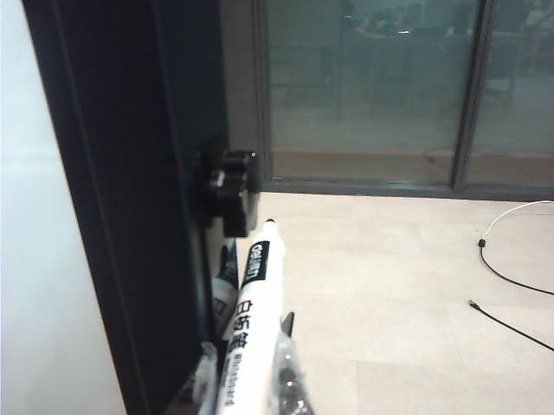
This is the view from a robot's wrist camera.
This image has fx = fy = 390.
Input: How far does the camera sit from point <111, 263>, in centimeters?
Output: Close to 9.9cm.
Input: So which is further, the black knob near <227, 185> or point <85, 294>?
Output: The more distant is point <85, 294>.
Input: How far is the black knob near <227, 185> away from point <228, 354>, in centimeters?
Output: That's roughly 4.8cm.
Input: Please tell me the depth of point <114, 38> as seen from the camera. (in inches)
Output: Around 2.9in.
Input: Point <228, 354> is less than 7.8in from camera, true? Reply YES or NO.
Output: YES.
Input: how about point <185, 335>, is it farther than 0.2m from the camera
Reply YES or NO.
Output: NO.
